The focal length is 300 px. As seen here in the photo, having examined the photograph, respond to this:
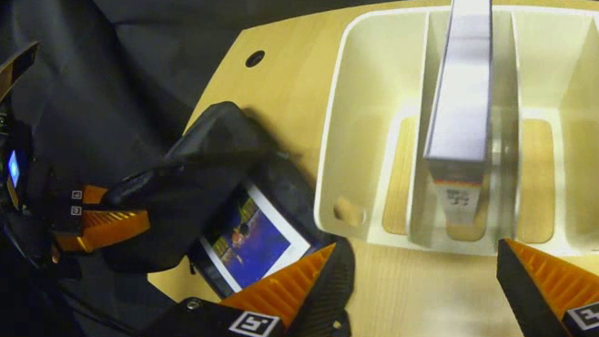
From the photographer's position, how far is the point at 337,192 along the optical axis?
0.947 ft

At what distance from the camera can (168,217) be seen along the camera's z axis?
37.2cm

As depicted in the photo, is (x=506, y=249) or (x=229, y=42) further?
(x=229, y=42)

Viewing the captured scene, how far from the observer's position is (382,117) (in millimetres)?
358

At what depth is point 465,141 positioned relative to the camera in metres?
0.112

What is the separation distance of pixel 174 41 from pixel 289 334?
101.1 centimetres

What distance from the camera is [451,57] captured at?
0.135 m

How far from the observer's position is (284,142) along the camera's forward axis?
497mm

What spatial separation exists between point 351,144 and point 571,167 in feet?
0.822

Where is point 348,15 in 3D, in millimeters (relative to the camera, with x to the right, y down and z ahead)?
(82, -375, 555)

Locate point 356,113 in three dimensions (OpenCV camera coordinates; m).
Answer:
(0.059, -0.066, 0.298)

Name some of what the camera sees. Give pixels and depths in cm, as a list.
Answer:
- bag [208,161]: 35.5 cm
- cream bookshelf [362,97]: 30.3 cm

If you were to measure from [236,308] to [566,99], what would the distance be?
0.387 meters

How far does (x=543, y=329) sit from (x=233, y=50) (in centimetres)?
86.3

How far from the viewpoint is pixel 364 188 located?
0.337 metres

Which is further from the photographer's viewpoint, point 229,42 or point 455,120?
point 229,42

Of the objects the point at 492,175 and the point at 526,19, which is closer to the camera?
the point at 526,19

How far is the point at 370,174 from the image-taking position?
0.348m
